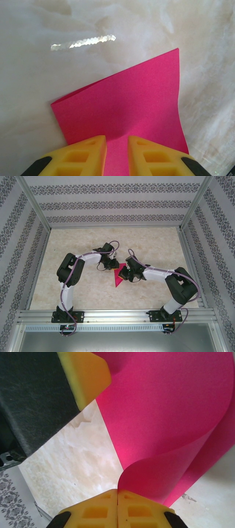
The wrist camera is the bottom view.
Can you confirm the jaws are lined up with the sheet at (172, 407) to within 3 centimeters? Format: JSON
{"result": false}
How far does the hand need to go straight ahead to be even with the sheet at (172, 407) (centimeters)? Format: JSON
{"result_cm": 2}
